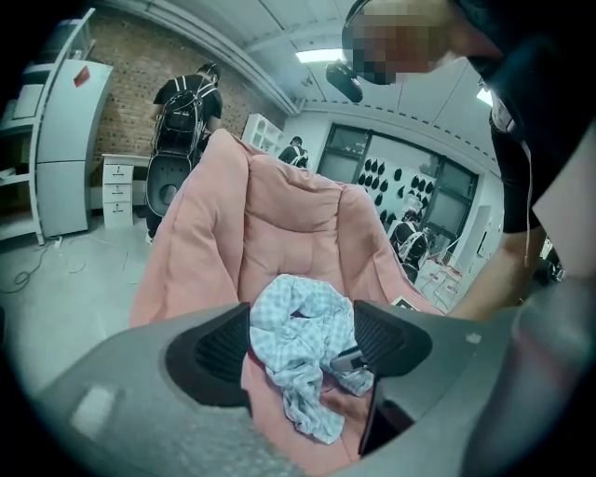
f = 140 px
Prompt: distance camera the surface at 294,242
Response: 45.1 centimeters

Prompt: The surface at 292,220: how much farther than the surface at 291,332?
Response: 15.5 centimeters

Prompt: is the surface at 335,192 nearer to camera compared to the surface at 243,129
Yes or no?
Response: yes

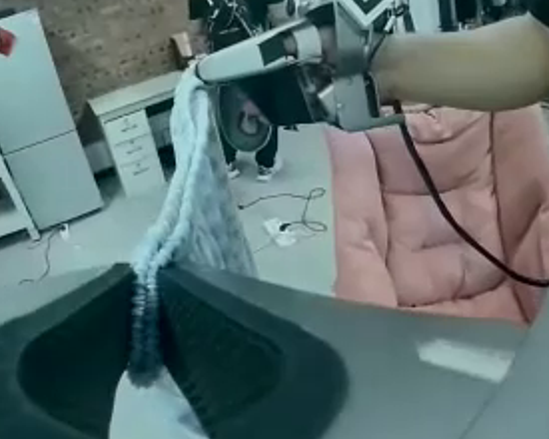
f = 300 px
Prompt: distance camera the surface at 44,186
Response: 163.1 centimeters

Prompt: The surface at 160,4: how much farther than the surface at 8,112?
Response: 76.7 centimeters

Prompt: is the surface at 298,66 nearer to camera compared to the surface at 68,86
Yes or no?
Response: yes

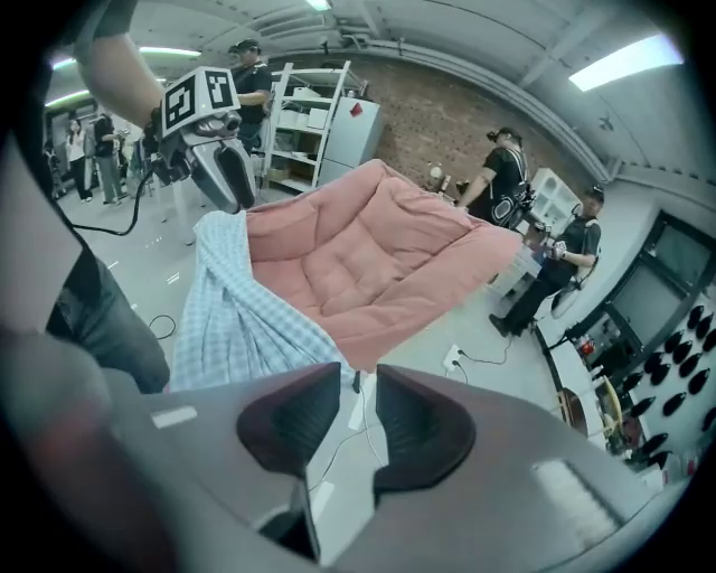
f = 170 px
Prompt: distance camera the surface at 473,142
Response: 166.2 centimeters

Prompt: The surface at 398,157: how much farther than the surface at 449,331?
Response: 87.7 centimeters

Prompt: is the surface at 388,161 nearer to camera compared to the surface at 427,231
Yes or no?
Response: no

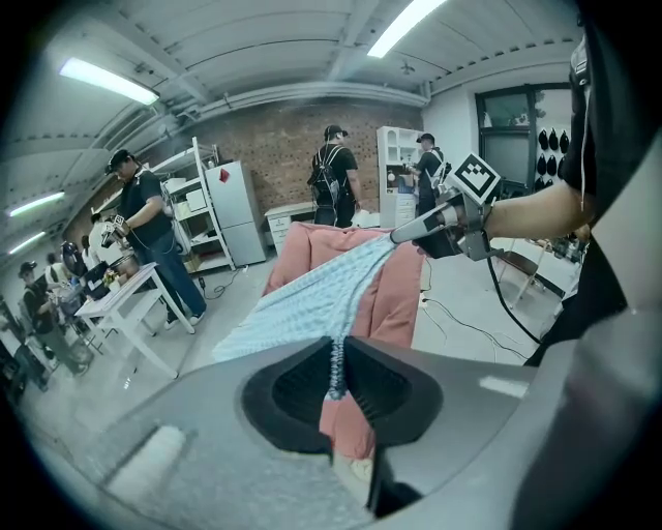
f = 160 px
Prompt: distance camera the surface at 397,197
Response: 233.9 centimeters

